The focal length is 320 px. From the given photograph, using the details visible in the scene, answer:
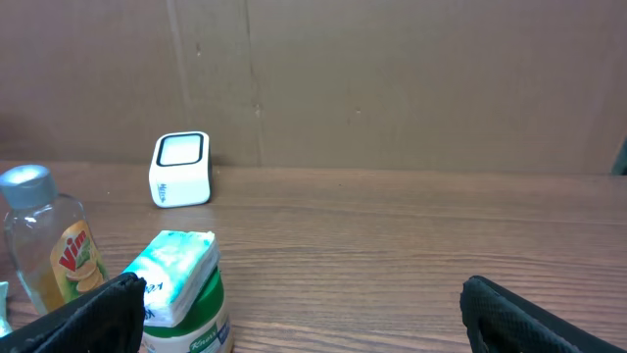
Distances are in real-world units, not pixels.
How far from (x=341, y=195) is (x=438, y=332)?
0.275m

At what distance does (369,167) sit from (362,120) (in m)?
0.097

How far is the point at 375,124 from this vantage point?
592 mm

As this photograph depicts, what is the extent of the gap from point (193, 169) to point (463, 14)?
489 mm

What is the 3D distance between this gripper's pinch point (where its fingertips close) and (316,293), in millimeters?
261

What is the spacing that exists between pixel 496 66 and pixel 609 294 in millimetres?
361

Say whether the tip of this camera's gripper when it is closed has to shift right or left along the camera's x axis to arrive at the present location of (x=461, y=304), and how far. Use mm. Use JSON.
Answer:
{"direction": "right", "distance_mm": 47}

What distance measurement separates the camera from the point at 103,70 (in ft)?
2.027

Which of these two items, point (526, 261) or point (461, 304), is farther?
point (526, 261)

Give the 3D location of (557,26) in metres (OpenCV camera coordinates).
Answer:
(0.382, -0.229, 0.486)

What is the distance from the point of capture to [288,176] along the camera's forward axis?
1.985ft

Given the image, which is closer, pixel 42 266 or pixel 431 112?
pixel 42 266

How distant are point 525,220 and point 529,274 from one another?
125 millimetres

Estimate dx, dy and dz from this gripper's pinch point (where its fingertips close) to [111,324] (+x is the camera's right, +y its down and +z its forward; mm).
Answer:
(-47, 1, -20)

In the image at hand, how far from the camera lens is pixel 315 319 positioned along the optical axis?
31.0cm

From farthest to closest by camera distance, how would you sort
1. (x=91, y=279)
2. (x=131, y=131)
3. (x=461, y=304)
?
(x=131, y=131), (x=91, y=279), (x=461, y=304)

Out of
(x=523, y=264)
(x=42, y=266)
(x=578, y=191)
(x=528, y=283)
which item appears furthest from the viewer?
(x=578, y=191)

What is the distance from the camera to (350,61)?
549 millimetres

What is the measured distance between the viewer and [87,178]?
2.030ft

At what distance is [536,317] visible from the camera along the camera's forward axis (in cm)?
6.9

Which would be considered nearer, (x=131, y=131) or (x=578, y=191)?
(x=578, y=191)

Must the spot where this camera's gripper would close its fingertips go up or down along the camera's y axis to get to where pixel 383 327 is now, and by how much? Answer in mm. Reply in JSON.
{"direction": "down", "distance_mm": 109}

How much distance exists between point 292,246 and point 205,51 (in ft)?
1.292

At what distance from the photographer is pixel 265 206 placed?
1.664 feet

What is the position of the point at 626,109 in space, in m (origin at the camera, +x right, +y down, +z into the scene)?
(0.523, -0.109, 0.523)

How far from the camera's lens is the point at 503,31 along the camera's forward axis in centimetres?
49.8

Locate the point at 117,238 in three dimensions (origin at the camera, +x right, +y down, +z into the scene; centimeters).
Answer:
(-26.8, 8.8, 43.7)
